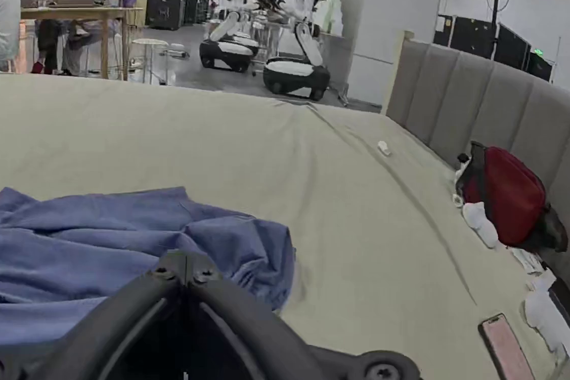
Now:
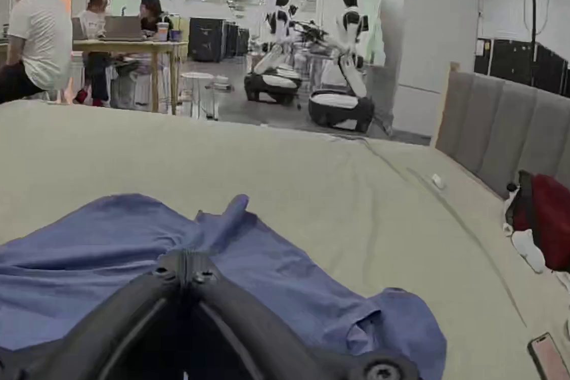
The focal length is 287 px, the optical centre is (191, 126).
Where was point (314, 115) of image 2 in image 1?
[268, 82]
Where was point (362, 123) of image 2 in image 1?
[317, 91]
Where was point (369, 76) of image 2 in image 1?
[326, 45]
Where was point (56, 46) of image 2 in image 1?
[3, 14]
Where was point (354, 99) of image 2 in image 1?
[309, 67]
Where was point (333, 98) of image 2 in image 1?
[287, 65]
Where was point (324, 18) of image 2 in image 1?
out of view
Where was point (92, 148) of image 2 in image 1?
[28, 115]
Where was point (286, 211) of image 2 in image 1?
[216, 174]
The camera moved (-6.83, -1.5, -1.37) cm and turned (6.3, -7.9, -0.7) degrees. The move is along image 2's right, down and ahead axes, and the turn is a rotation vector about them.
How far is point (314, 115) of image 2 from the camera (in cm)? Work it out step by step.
Match in image 1: (268, 82)
Lens distortion: too large to triangulate
Depth ≈ 288.6 cm
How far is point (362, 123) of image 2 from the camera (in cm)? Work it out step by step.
Match in image 1: (317, 91)
Lens distortion: too large to triangulate
Depth ≈ 263.3 cm
